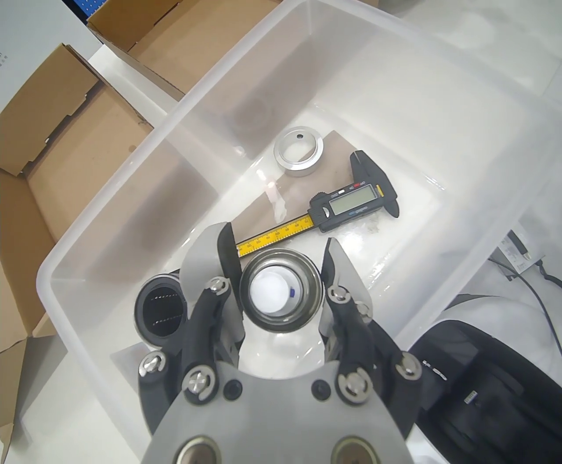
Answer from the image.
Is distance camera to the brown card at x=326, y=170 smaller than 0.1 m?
No

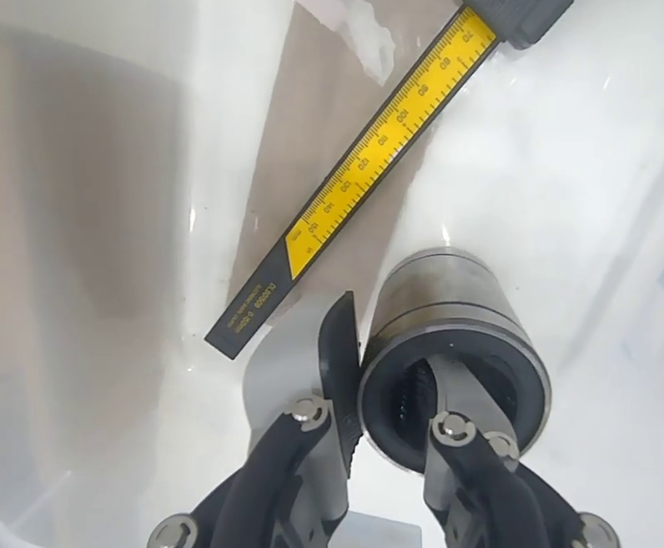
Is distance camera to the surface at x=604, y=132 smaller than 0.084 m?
No

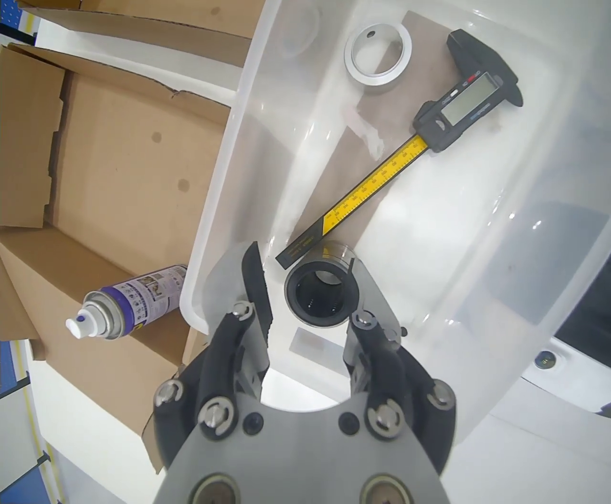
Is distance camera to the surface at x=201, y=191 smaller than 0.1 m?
No

